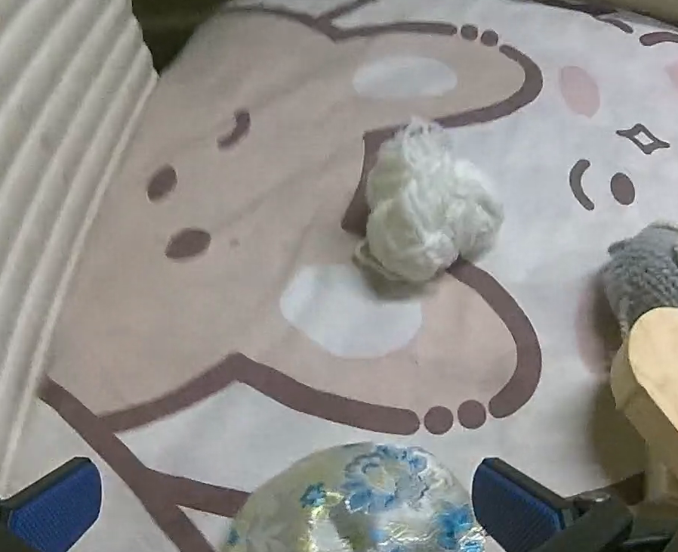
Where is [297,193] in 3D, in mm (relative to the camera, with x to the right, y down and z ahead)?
(-21, -43, 290)

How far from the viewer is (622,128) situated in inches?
12.16

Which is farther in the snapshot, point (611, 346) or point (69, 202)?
point (69, 202)

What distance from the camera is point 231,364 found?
0.240 metres

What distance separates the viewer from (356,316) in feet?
0.815

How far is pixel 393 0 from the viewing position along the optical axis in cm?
37.6

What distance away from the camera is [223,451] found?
0.717 feet

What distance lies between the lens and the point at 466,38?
35.3 cm

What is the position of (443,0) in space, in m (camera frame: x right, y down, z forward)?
(0.080, -0.203, 0.374)

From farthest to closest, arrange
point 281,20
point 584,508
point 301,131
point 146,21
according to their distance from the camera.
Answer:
point 146,21, point 281,20, point 301,131, point 584,508

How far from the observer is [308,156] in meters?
0.305

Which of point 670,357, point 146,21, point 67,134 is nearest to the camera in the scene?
point 670,357

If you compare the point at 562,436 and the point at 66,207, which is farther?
the point at 66,207

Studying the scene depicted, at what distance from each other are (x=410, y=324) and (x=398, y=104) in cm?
14.5

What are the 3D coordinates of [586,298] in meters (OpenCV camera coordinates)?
(0.117, 0.008, 0.248)

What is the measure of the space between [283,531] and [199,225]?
16.6 centimetres

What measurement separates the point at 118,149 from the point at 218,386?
0.596 feet

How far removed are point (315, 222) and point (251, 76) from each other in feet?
0.432

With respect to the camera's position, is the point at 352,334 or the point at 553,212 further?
the point at 553,212

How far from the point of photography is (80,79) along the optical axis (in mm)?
277

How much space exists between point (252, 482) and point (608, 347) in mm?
166

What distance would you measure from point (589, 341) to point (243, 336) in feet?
0.513

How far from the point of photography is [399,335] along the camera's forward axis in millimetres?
242
